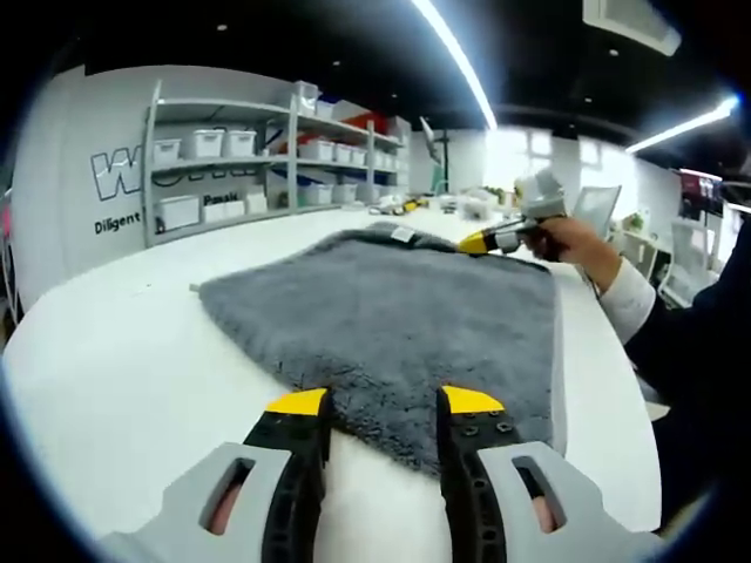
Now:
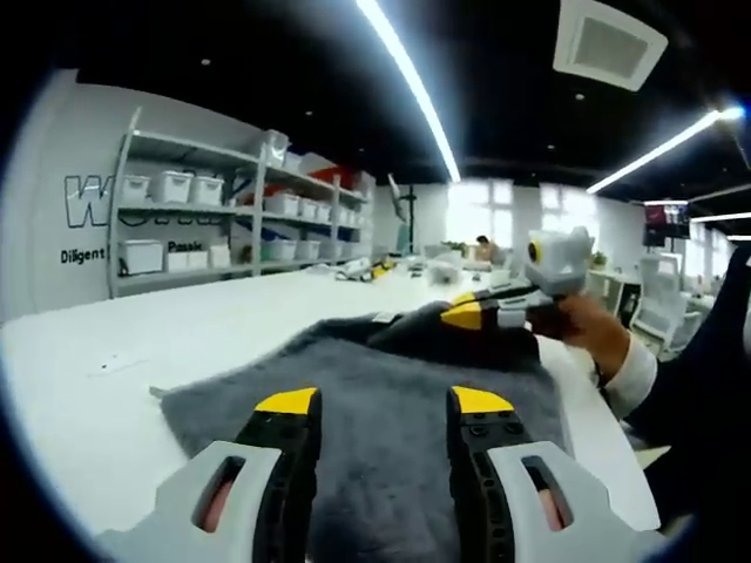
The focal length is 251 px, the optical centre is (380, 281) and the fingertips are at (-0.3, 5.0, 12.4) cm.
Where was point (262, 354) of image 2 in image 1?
[291, 254]
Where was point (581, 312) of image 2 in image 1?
[563, 229]
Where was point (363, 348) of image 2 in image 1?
[380, 247]
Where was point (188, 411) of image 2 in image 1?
[222, 289]
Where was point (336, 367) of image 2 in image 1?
[355, 259]
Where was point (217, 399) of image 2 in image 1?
[248, 281]
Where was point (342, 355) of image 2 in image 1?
[361, 252]
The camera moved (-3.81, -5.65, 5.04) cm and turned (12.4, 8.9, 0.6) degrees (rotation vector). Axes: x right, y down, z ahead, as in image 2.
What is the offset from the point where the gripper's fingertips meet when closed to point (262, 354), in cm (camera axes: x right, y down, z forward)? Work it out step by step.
In image 1: (291, 254)
Lens distortion: too large to triangulate
Depth ≈ 31.2 cm
Right of the camera ≈ -16.5 cm
Down from the camera ≈ 10.2 cm
From the fingertips = (right, down, depth) − fingertips = (-16.5, 10.2, 31.2) − (-0.3, 5.0, 12.4) = (-16.2, 5.2, 18.8) cm
If I closed now, would that point be between the fingertips? no
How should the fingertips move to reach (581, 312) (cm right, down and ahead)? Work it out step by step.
In image 1: (563, 229)
Lens distortion: too large to triangulate
Depth ≈ 21.6 cm
Right of the camera ≈ 23.0 cm
Down from the camera ≈ 3.5 cm
From the fingertips = (right, down, depth) − fingertips = (23.0, 3.5, 21.6) − (-0.3, 5.0, 12.4) = (23.3, -1.5, 9.2) cm
If I closed now, would that point be between the fingertips? no
